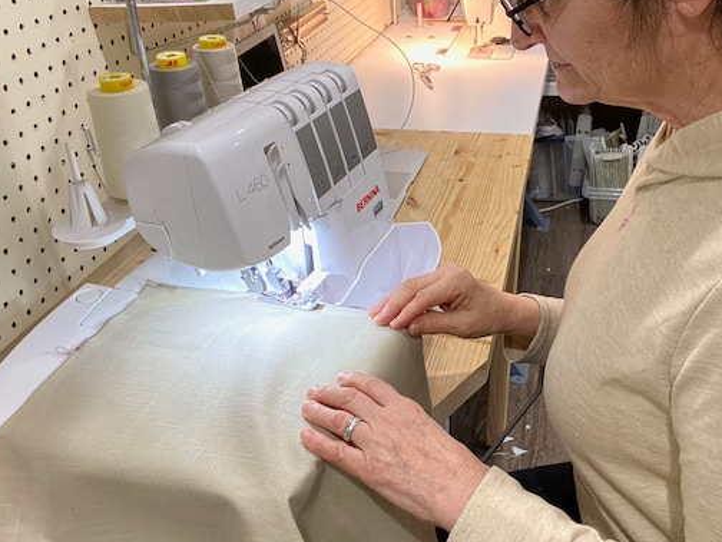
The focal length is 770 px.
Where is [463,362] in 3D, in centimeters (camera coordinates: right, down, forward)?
(14, 13, 105)

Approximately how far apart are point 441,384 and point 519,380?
1.46m

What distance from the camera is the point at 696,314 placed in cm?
61

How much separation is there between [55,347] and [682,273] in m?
0.70

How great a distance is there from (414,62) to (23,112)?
1497mm

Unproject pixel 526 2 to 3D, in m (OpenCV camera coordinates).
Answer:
(0.15, -0.25, 0.71)

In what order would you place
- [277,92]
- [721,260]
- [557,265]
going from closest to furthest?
1. [721,260]
2. [277,92]
3. [557,265]

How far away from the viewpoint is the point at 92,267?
4.32 feet

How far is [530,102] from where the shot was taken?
80.3 inches

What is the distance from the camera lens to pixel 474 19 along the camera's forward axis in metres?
2.59

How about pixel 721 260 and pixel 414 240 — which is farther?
pixel 414 240

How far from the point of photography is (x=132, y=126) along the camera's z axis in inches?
43.0

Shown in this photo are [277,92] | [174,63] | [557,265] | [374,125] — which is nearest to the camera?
[277,92]

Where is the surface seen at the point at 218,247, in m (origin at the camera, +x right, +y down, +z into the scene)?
(-0.16, -0.03, 0.90)

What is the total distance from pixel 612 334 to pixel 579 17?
0.97 feet

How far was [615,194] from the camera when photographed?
9.97ft

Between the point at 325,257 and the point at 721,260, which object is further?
the point at 325,257

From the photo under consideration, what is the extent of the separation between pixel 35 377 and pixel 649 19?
0.74 metres

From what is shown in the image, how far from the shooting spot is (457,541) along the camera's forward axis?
2.37 ft

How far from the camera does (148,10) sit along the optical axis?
1.24 meters

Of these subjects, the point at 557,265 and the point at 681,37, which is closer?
the point at 681,37

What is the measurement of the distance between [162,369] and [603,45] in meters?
0.57

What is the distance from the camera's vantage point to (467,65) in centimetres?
240
